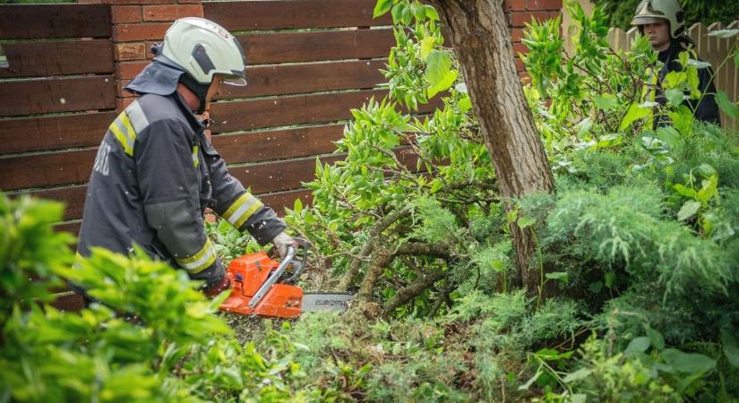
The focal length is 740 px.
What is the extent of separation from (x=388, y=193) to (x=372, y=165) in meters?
0.19

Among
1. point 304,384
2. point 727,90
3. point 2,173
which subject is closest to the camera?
point 304,384

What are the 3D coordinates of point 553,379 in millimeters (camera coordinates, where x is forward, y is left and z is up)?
(2764, -682, -660)

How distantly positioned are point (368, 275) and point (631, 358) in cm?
136

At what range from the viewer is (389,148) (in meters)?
3.95

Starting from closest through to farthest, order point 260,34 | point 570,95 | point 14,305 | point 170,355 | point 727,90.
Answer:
point 14,305 → point 170,355 → point 570,95 → point 260,34 → point 727,90

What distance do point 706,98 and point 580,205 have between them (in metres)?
3.15

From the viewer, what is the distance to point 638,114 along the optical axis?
136 inches

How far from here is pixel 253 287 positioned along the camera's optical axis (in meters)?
3.31

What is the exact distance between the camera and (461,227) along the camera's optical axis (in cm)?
384

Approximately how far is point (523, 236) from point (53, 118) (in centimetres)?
354

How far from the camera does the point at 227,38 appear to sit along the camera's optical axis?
11.1 ft

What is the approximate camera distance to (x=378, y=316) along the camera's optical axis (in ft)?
10.8

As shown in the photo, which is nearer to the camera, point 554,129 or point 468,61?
point 468,61

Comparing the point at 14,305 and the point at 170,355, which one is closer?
the point at 14,305

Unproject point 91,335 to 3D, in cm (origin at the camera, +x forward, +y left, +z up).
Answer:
(163, 61, -29)

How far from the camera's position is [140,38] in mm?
5129

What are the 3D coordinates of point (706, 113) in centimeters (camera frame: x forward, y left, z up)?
(522, -236, 62)

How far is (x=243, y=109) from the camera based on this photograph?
19.3 feet

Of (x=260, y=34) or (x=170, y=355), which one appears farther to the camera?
(x=260, y=34)

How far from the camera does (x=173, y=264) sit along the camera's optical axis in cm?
332

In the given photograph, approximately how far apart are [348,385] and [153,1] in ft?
11.2

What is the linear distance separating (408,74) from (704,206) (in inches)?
72.5
